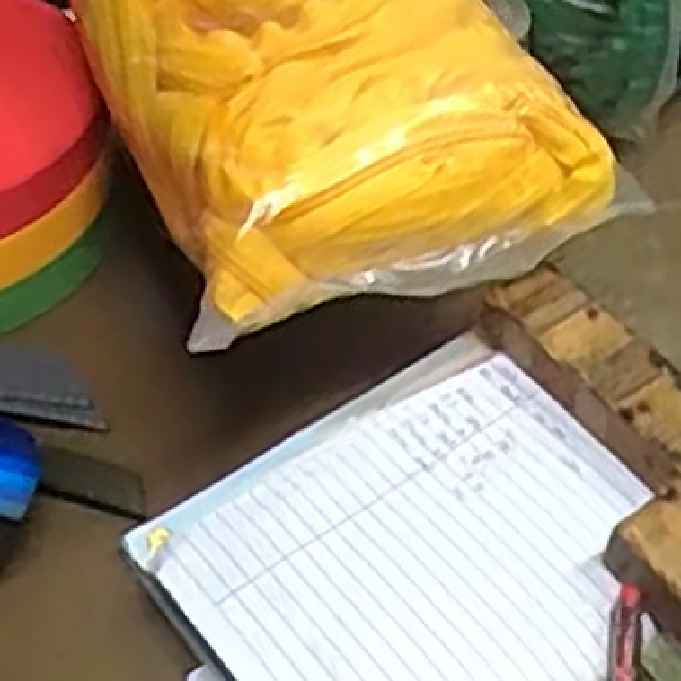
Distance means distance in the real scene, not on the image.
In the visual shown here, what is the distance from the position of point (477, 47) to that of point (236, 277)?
0.139 meters

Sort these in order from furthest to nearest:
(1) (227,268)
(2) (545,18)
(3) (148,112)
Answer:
(2) (545,18)
(3) (148,112)
(1) (227,268)

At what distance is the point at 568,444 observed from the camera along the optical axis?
0.484 metres

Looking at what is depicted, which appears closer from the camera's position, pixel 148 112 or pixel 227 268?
pixel 227 268

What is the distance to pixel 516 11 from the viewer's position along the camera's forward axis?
22.32 inches

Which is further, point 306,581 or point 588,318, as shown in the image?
point 588,318

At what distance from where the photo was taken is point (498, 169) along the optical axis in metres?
0.450

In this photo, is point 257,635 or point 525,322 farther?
point 525,322

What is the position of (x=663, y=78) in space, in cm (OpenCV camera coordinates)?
(16.4, -13.3, 59.4)

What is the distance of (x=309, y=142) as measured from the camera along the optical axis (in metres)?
0.419

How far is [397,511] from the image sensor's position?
18.04 inches

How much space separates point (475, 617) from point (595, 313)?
142mm

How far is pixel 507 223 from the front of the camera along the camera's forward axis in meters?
0.465

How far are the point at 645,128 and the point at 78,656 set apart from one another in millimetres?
385

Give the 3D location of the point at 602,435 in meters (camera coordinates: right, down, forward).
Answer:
(0.103, 0.037, 0.474)

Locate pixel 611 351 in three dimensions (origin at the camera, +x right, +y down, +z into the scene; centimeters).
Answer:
(11.1, 0.4, 48.9)

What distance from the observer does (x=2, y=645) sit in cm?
44.5

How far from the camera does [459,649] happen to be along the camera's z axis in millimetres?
427

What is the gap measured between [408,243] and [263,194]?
0.060 meters

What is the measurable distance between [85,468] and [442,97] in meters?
0.203

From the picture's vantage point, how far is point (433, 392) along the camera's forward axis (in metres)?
0.503

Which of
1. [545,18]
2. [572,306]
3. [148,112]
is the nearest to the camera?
[148,112]

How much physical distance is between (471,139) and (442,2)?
0.221 feet
